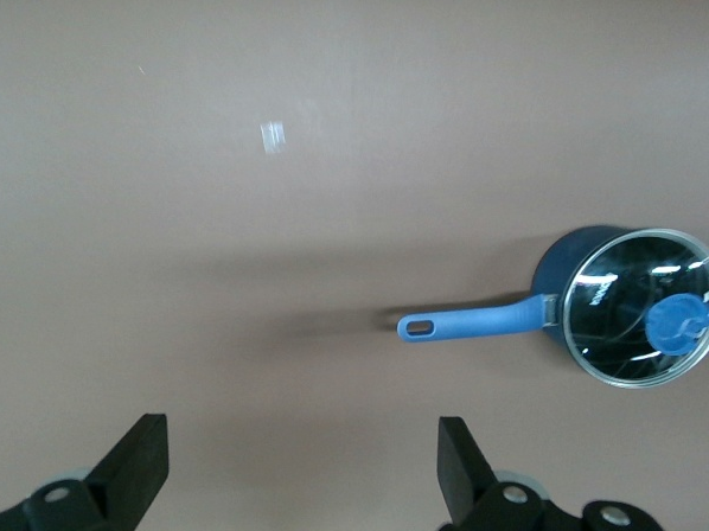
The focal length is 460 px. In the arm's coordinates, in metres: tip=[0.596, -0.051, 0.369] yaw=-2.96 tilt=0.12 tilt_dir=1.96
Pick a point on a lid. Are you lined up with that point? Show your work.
Lid: at (636, 334)
Going straight down, the gripper lands at: (316, 240)
Error right in the image ≈ 0.327 m
Error up in the image ≈ -0.090 m
Image right, in the arm's axes = (cos(yaw), sin(yaw)) = (cos(-2.96), sin(-2.96)) = (-0.984, -0.181)
Image up, in the arm's axes = (-sin(yaw), cos(yaw)) = (0.181, -0.984)
Move = error right * image right + error up * image up = 0.327 * (-0.984, -0.181) + (-0.090) * (0.181, -0.984) = (-0.338, 0.029) m
Goal = tip + move = (0.596, -0.051) + (-0.338, 0.029) = (0.258, -0.022) m
Length of the move = sqrt((-0.338)^2 + 0.029^2) = 0.339 m
Lined up (within 0.02 m)? 0.339 >= 0.02, so no
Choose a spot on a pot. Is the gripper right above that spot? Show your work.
Pot: at (620, 294)
Going straight down, the gripper lands at: (316, 240)
Error right in the image ≈ 0.310 m
Error up in the image ≈ -0.048 m
Image right, in the arm's axes = (cos(yaw), sin(yaw)) = (cos(-2.96), sin(-2.96)) = (-0.984, -0.181)
Image up, in the arm's axes = (-sin(yaw), cos(yaw)) = (0.181, -0.984)
Move = error right * image right + error up * image up = 0.310 * (-0.984, -0.181) + (-0.048) * (0.181, -0.984) = (-0.314, -0.009) m
Goal = tip + move = (0.596, -0.051) + (-0.314, -0.009) = (0.282, -0.060) m
Length of the move = sqrt((-0.314)^2 + (-0.009)^2) = 0.314 m
Lined up (within 0.02 m)? 0.314 >= 0.02, so no
